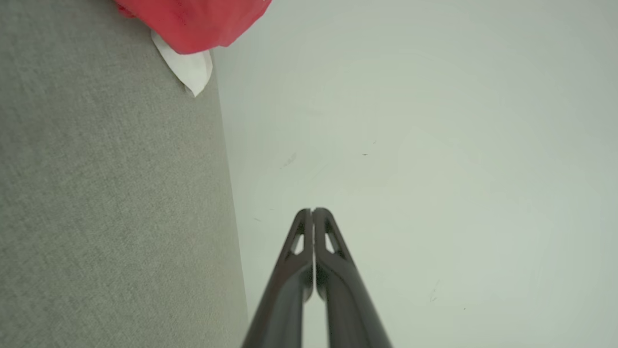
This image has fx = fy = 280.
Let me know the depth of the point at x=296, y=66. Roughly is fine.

55 centimetres

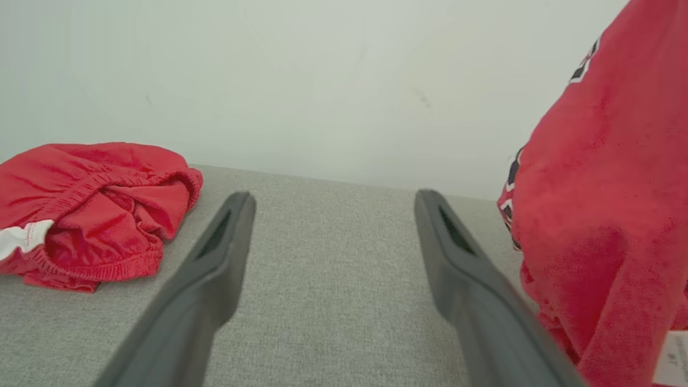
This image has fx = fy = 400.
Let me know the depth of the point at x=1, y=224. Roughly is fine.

27 centimetres

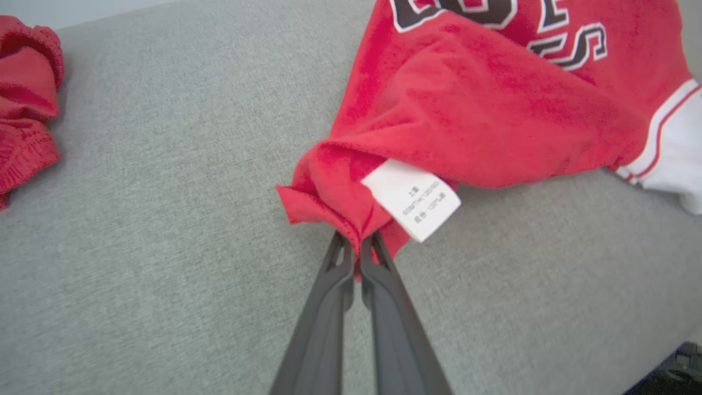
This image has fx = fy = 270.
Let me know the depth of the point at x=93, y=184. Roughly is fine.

16 centimetres

